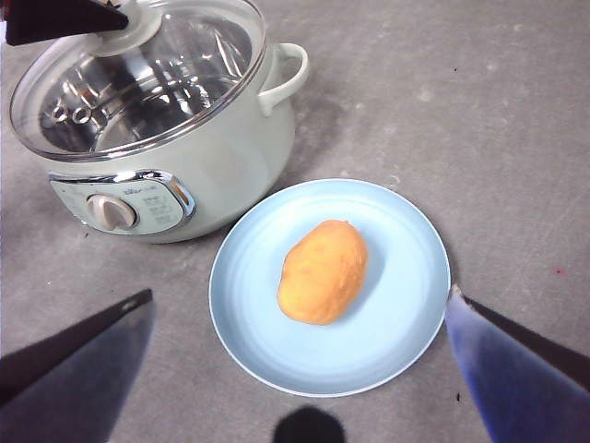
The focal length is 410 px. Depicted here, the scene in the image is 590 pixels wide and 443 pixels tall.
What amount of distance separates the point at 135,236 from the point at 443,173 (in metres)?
0.300

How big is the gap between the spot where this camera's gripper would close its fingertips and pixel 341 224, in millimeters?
210

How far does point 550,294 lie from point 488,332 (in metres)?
0.263

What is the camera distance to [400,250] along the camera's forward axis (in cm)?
36.6

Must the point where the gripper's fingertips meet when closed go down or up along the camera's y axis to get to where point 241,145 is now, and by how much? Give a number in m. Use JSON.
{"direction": "up", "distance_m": 0.090}

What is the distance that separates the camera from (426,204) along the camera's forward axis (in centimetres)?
39.6

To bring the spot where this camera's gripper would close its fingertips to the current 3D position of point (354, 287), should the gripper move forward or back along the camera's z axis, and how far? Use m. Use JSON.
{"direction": "forward", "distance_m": 0.188}

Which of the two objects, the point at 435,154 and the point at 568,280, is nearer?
the point at 568,280

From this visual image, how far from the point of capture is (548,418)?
3.44 inches

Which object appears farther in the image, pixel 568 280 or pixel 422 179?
pixel 422 179

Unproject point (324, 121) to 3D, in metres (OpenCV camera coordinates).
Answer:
(0.025, -0.116, 0.489)

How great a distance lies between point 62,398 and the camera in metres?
0.086

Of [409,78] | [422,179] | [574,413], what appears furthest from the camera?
[409,78]

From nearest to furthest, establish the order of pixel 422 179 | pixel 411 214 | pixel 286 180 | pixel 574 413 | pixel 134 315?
1. pixel 574 413
2. pixel 134 315
3. pixel 411 214
4. pixel 422 179
5. pixel 286 180

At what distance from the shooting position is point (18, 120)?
372 millimetres

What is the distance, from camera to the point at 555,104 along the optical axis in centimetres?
43.5

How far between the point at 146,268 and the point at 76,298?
0.234ft

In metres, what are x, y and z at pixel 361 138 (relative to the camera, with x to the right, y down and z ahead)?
(0.066, -0.090, 0.462)

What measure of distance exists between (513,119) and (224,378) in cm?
37.9

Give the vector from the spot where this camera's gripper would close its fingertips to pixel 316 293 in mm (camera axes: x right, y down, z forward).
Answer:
(11, 28, 170)

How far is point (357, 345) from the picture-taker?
12.90 inches

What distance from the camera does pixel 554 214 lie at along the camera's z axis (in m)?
0.364

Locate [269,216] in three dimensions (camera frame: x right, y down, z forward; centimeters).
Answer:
(-3.2, -0.4, 40.3)

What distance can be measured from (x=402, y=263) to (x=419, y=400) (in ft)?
0.359

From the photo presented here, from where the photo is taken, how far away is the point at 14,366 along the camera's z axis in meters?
0.082

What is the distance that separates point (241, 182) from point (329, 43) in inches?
12.05

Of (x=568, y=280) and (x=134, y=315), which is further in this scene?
(x=568, y=280)
